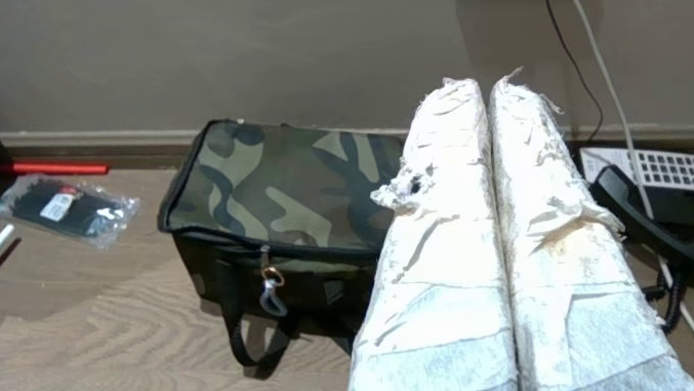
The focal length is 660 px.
What's the range from the camera to the tabletop at (109, 376)? Give it in cm. Round it. Just the number. -> 90
i need the depth for the camouflage bag at (286, 187)
Give it in cm. Round it. Just the number. -> 85
What is the distance between the point at (69, 247) and the tabletop at (109, 376), measured point to point? Give it in cm. Round it. Just the number. -> 25
Is the point at (493, 56) less than 50cm from the camera? -> no
Is the point at (288, 246) at a shallower depth than the point at (153, 213)? -> yes
